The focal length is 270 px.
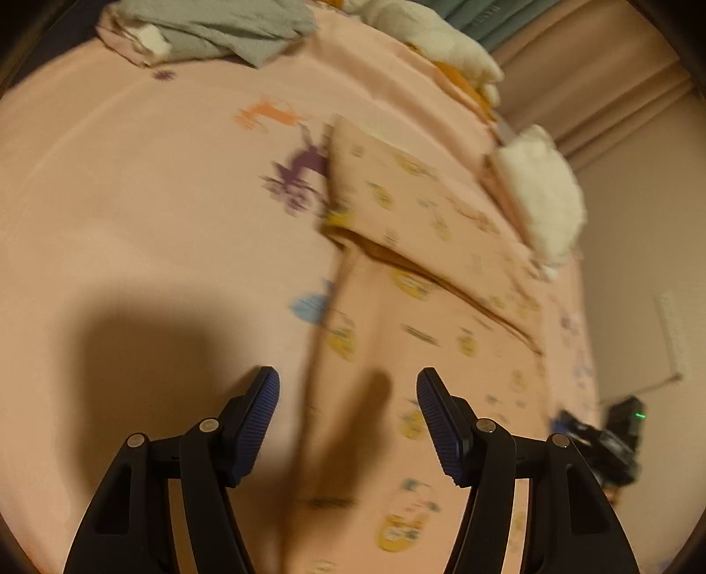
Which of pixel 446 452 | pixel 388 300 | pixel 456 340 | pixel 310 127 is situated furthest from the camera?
pixel 310 127

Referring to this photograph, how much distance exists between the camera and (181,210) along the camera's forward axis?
11.8 centimetres

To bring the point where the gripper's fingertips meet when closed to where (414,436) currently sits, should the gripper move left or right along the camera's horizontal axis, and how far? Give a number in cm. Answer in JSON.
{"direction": "right", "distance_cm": 3.5}

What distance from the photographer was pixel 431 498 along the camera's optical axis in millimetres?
126

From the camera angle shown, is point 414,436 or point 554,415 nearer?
point 414,436

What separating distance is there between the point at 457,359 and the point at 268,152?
8.06 inches

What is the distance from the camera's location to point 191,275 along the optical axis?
0.365 feet

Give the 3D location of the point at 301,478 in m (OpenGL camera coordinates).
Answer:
(-0.023, -0.077, -0.101)

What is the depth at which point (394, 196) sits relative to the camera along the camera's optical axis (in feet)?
0.680

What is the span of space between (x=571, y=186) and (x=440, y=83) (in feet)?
1.148

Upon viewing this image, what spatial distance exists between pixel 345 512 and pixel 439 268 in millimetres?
177

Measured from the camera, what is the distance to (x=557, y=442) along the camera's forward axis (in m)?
0.060

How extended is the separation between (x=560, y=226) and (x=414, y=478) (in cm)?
54.6

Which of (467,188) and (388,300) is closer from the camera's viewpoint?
(388,300)

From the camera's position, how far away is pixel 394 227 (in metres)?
0.188

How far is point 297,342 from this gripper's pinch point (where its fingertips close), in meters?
0.031

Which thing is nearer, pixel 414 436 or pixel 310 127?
pixel 414 436

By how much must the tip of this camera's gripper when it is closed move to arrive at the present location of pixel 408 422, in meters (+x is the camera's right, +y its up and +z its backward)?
(0.031, -0.031, -0.008)

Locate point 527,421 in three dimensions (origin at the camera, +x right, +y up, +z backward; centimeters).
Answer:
(18.6, -12.5, -22.6)

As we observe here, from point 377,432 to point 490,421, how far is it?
0.215ft

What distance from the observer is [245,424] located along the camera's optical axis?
76 millimetres

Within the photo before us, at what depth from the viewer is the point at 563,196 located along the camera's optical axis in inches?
15.91

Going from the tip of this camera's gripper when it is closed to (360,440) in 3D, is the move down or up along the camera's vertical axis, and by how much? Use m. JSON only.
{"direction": "down", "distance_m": 0.032}

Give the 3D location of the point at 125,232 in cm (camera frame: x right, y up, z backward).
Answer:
(-11.0, 3.4, -9.5)

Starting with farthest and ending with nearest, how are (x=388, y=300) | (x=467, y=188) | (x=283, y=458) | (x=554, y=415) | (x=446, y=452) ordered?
1. (x=467, y=188)
2. (x=554, y=415)
3. (x=388, y=300)
4. (x=283, y=458)
5. (x=446, y=452)

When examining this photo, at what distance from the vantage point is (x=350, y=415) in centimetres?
12.2

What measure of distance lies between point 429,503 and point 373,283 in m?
0.139
